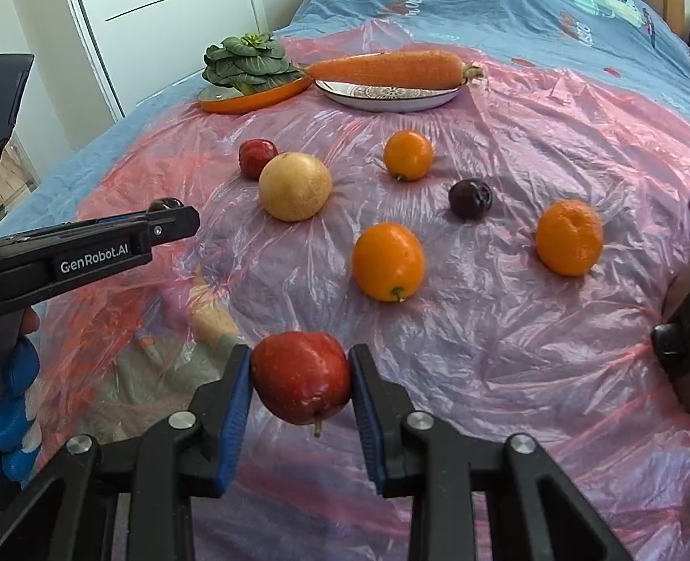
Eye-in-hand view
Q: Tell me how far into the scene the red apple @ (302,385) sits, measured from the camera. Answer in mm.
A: Depth: 100 mm.
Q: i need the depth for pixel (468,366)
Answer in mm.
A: The camera is 153 mm from pixel (468,366).
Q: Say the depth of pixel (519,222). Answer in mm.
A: 206 mm.
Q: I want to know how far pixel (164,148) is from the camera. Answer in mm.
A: Approximately 317 mm.
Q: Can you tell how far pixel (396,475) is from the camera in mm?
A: 69 mm or so.
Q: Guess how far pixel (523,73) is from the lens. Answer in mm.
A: 372 mm, roughly.
